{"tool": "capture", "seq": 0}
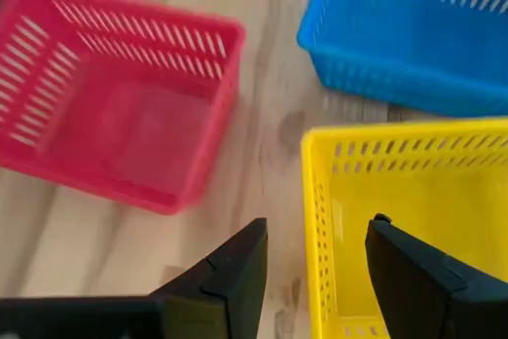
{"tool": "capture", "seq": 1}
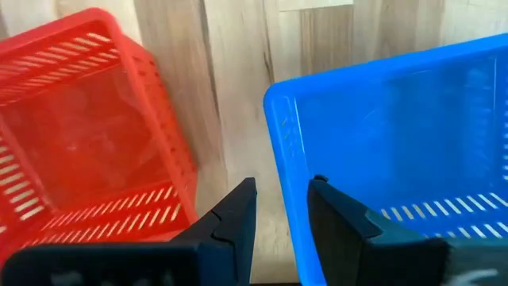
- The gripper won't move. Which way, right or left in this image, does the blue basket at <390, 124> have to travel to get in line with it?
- Left.
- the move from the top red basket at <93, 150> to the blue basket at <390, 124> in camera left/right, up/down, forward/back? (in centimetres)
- 20.6 cm right, 1.8 cm up, 1.4 cm back.
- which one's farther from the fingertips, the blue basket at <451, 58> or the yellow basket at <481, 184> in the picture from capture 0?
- The blue basket.
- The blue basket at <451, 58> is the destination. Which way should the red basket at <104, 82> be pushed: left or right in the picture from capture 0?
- Right.
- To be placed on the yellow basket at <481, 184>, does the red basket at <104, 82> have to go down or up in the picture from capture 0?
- Down.
